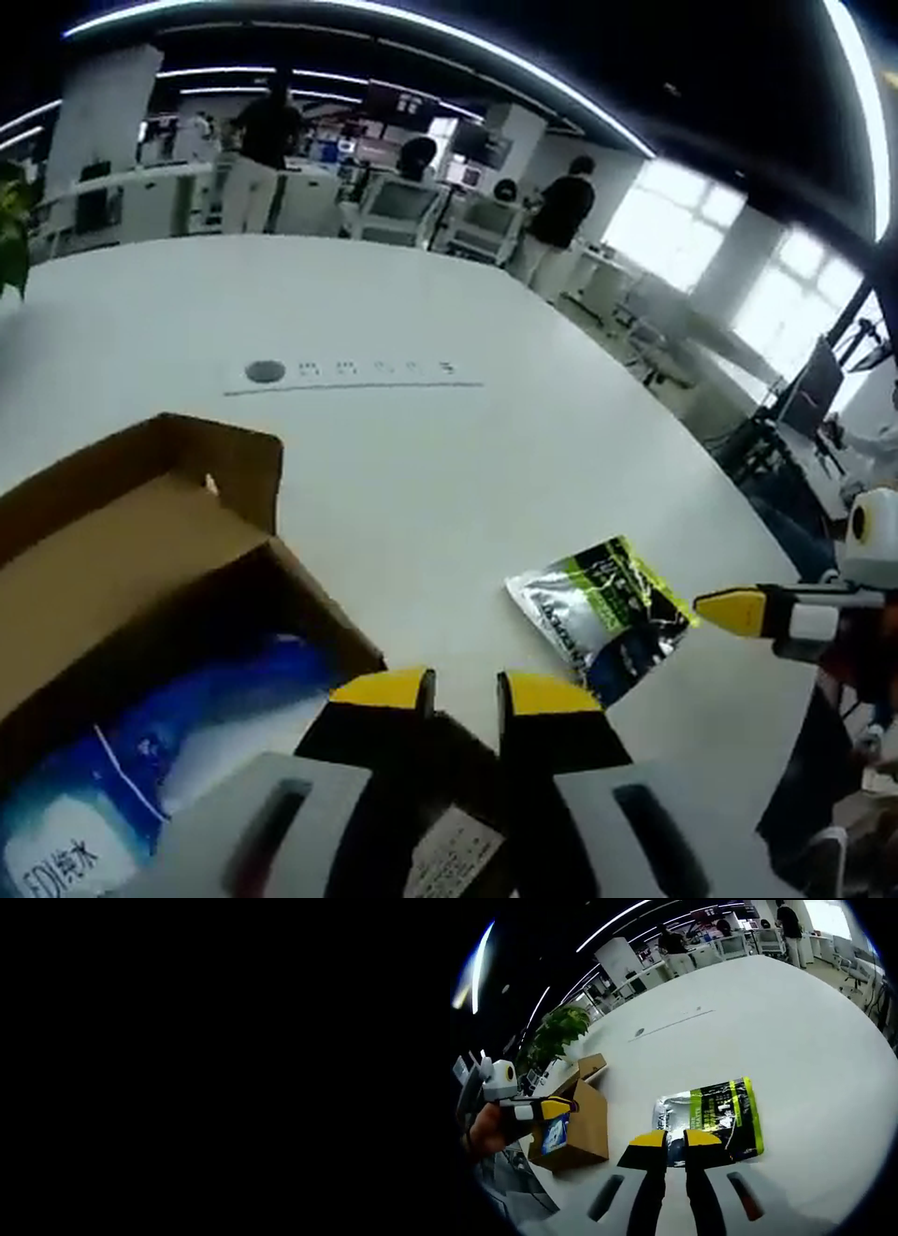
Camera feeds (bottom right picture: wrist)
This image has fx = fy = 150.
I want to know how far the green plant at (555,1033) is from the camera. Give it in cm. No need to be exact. 50
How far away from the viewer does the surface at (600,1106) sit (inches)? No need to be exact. 11
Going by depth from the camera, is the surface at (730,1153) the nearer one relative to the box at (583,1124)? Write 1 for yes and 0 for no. 1
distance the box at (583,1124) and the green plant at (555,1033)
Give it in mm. 549
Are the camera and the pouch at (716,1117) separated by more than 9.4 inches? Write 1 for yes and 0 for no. 0
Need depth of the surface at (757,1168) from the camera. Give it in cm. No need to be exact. 12
